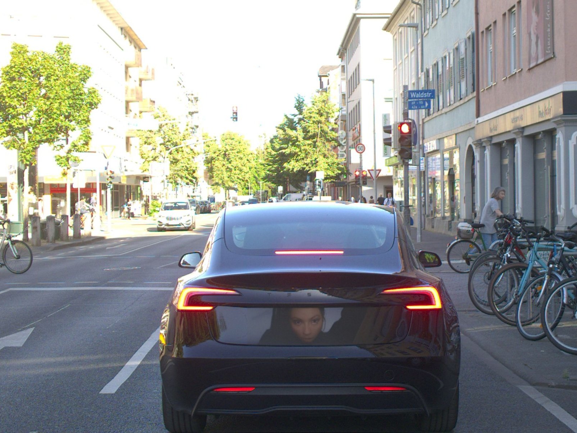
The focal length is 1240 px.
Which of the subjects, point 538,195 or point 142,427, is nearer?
point 142,427

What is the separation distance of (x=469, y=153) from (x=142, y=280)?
2541 centimetres

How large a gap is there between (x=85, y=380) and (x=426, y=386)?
4.08 metres

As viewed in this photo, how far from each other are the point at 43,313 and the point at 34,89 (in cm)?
2962

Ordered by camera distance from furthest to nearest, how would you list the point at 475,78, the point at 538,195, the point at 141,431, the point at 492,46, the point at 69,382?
1. the point at 475,78
2. the point at 492,46
3. the point at 538,195
4. the point at 69,382
5. the point at 141,431

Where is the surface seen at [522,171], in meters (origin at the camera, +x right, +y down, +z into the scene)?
(6.88, -1.31, 36.14)

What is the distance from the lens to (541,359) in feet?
36.8

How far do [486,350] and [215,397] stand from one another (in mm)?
5610

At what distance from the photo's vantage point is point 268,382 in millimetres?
6913

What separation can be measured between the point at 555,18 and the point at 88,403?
23641 mm

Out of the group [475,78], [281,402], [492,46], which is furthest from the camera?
[475,78]

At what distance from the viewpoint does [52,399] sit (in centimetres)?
928

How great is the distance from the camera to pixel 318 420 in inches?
272

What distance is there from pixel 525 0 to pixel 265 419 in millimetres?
29115

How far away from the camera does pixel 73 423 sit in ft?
27.2

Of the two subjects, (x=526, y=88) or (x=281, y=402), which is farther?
(x=526, y=88)

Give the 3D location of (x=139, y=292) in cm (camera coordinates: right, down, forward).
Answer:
(-232, 117, 1926)

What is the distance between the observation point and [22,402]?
30.3 feet

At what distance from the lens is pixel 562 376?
10114 mm

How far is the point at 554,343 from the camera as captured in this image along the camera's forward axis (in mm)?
12212

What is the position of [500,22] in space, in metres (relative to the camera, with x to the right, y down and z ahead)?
(6.62, -6.04, 38.54)

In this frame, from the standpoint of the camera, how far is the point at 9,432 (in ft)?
26.2

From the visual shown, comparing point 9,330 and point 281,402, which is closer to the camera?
point 281,402
